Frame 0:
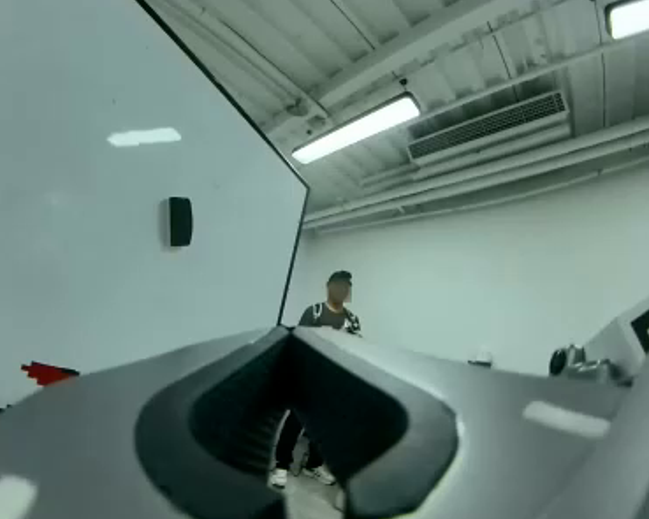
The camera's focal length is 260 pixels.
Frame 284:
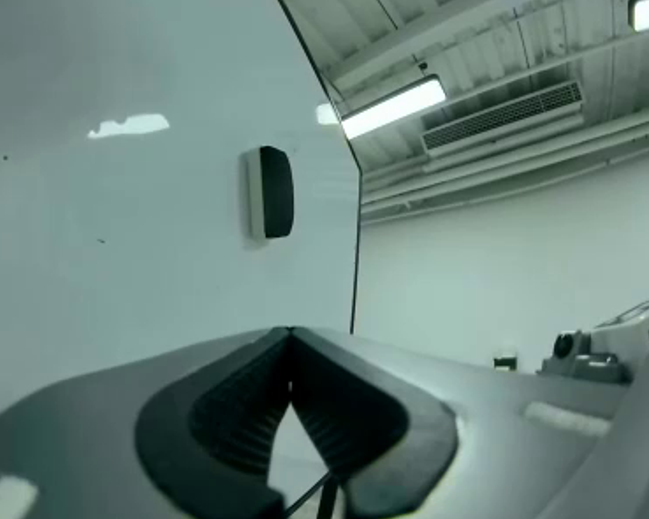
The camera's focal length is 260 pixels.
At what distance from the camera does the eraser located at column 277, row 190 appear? Approximately 28.5 centimeters.
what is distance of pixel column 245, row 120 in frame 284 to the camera Approximately 27.7 centimeters.
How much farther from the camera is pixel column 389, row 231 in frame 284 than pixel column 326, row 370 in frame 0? 253.3 centimeters.
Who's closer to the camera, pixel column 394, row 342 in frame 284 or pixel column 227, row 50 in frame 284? Pixel column 227, row 50 in frame 284.
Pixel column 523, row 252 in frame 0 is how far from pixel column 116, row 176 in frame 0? Approximately 249.1 centimeters.
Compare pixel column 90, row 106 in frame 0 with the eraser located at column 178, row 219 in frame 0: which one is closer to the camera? Pixel column 90, row 106 in frame 0.
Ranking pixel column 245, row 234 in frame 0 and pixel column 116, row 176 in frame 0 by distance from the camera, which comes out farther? Pixel column 245, row 234 in frame 0.
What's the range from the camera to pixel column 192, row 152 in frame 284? Approximately 20.7 centimeters.
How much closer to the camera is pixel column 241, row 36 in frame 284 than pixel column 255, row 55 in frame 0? 105.0 centimeters.
